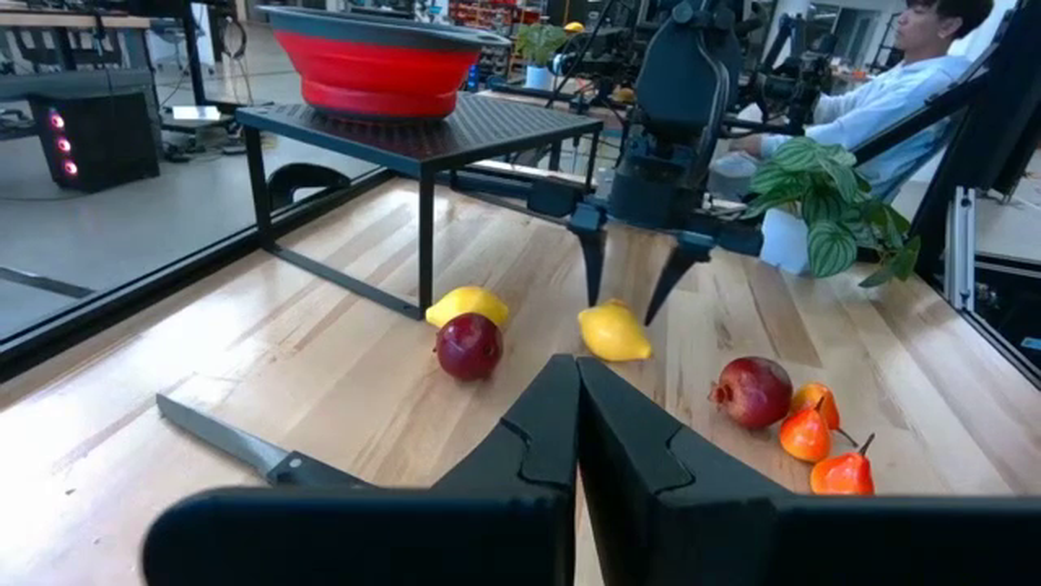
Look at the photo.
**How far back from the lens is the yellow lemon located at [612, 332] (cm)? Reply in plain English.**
Looking through the camera, the yellow lemon located at [612, 332] is about 41.3 cm away.

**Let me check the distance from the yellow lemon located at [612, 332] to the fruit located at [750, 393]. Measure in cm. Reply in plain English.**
The real-world distance between the yellow lemon located at [612, 332] and the fruit located at [750, 393] is approximately 10.8 cm.

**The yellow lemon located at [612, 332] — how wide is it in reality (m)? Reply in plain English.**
The breadth of the yellow lemon located at [612, 332] is about 0.042 m.

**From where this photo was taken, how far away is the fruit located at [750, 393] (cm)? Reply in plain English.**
The fruit located at [750, 393] is at a depth of 35.5 cm.

